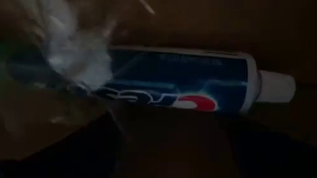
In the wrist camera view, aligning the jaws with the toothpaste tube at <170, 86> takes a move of 0.6 centimetres left and 2.4 centimetres up.
